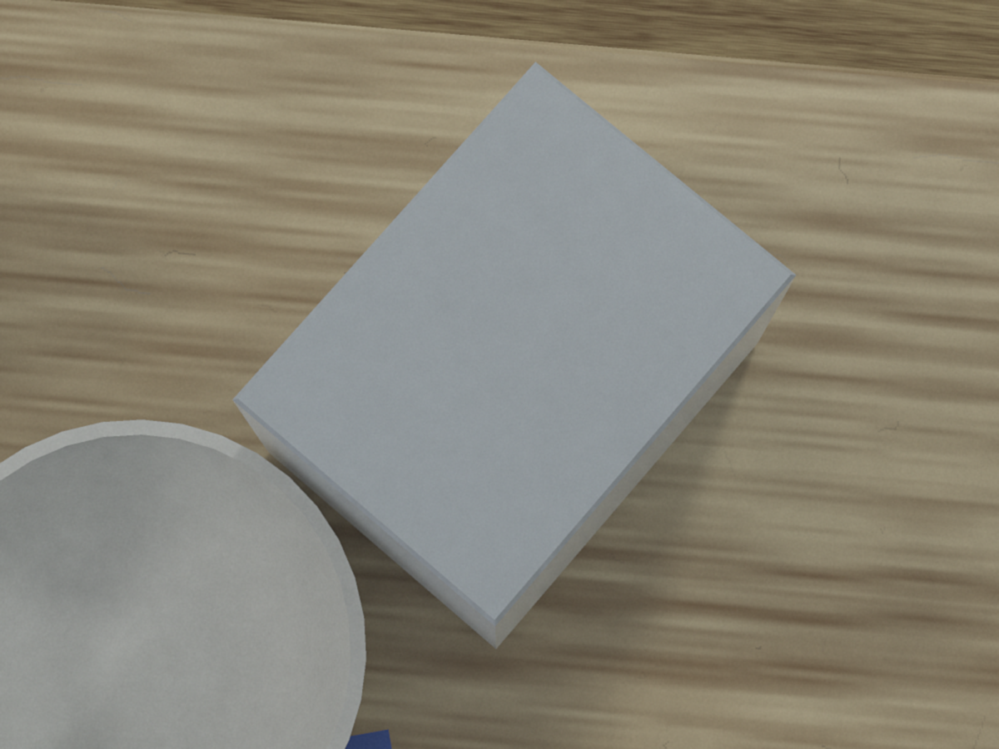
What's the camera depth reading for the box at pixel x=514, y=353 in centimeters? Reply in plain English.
From where the picture was taken, the box at pixel x=514, y=353 is about 40.2 centimeters away.
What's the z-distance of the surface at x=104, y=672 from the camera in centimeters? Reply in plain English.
The surface at x=104, y=672 has a depth from the camera of 45.1 centimeters.
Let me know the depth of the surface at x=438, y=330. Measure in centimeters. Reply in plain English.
From where the picture was taken, the surface at x=438, y=330 is about 40.3 centimeters away.
